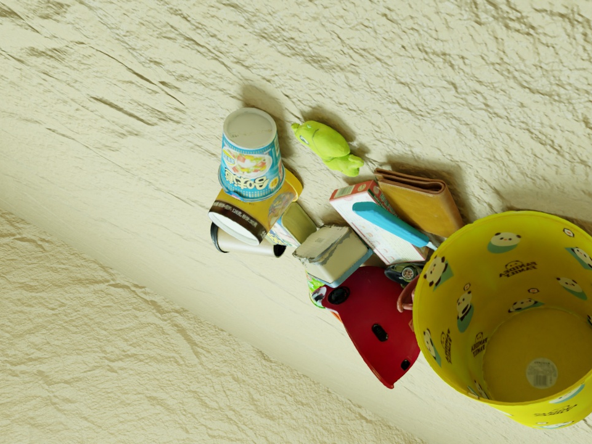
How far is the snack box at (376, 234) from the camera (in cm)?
84.2
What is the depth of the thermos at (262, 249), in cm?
113.0
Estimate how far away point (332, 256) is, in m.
0.90
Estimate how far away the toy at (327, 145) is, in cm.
73.5
